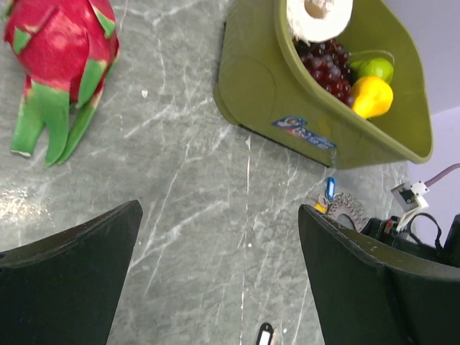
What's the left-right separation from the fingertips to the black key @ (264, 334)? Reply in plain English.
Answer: Should be 5.6 centimeters right.
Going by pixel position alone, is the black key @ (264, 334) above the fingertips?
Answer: No.
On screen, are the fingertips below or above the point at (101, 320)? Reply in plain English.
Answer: In the image, the fingertips are above the point at (101, 320).
